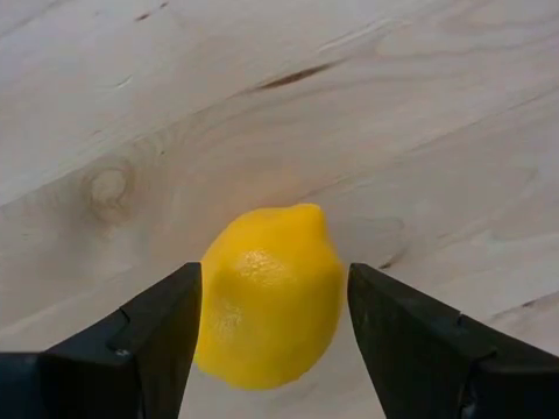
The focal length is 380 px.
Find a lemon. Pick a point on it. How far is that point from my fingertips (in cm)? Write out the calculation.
Where the fingertips would meet: pixel (264, 278), depth ~ 11.0 cm
Lemon: pixel (274, 271), depth ~ 11.4 cm
Ahead = object depth - fingertip depth = 11.4 - 11.0 = 0.4 cm
Right of the fingertips ~ 0.3 cm
Down from the fingertips ~ -0.1 cm
Distance = sqrt(ahead**2 + right**2 + down**2) = sqrt(0.4**2 + 0.3**2 + (-0.1)**2) = 0.5 cm
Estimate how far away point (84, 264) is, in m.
0.153
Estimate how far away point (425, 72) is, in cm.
13.2
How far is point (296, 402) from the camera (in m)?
0.194
